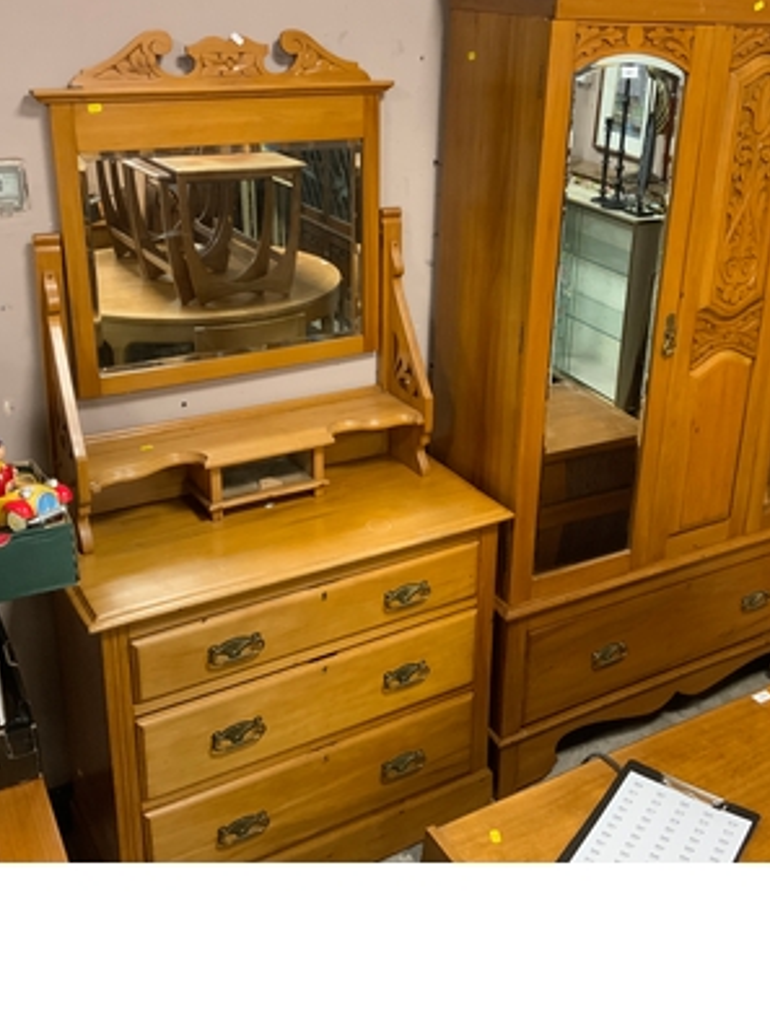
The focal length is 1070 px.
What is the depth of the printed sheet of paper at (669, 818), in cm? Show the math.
Endpoints: (583, 823), (758, 823)
True span ≈ 25.8 cm
Span in pixels = 758 − 583 = 175 px
Distance from the camera = focal length × true span / span in pixels = 1070 × 25.8 / 175 = 157.7 cm
